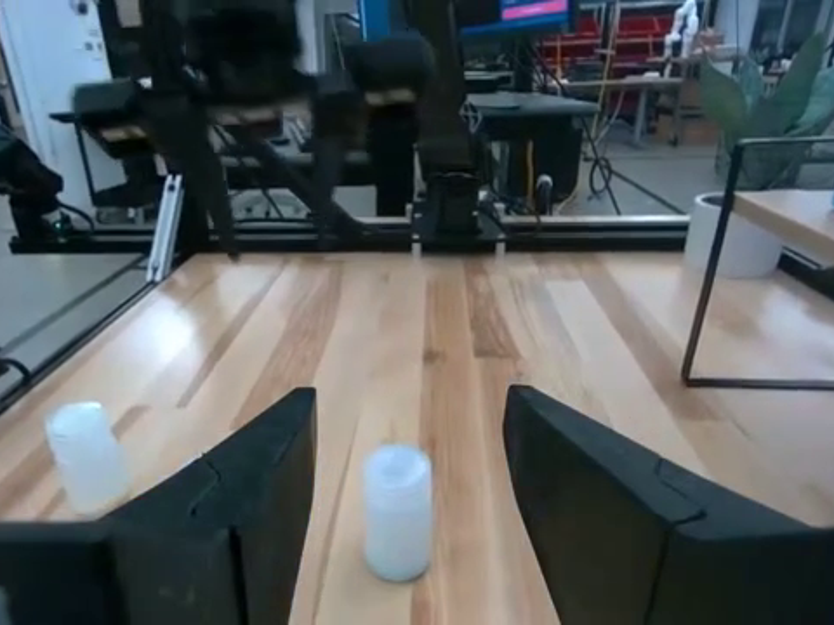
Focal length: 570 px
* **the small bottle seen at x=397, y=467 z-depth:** 268 mm
